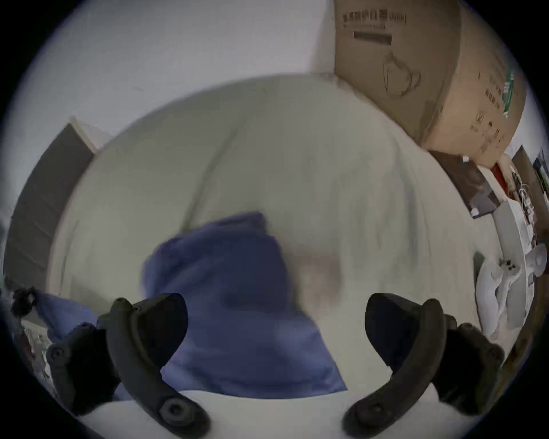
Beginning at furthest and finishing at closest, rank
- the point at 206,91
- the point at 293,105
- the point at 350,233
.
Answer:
1. the point at 206,91
2. the point at 293,105
3. the point at 350,233

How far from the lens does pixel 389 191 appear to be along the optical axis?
0.164m

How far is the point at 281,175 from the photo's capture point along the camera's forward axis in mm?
188

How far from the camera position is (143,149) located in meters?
0.295

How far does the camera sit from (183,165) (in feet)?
0.736

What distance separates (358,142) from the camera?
21.3cm

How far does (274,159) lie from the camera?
204mm

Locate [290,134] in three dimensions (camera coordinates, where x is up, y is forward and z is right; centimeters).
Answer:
(13.3, 23.0, 2.5)

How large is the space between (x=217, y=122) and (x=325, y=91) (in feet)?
0.982

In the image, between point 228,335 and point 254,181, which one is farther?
point 254,181

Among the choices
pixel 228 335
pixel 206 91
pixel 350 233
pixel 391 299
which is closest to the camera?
pixel 391 299

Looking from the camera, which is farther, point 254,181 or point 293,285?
point 254,181

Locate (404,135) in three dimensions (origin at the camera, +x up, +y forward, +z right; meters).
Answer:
(0.169, 0.226, 0.261)

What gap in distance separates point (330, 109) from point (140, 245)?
0.409m

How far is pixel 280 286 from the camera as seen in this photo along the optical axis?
4.81 inches

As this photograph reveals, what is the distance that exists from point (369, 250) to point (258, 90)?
0.482 m

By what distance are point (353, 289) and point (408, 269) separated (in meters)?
0.066

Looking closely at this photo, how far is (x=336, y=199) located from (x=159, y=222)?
0.215 meters

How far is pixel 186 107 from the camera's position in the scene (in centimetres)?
39.8

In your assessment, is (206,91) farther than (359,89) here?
Yes

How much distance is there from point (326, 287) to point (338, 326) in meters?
0.036

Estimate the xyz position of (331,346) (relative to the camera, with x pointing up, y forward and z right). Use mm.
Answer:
(-102, 100, 46)

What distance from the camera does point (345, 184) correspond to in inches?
6.85
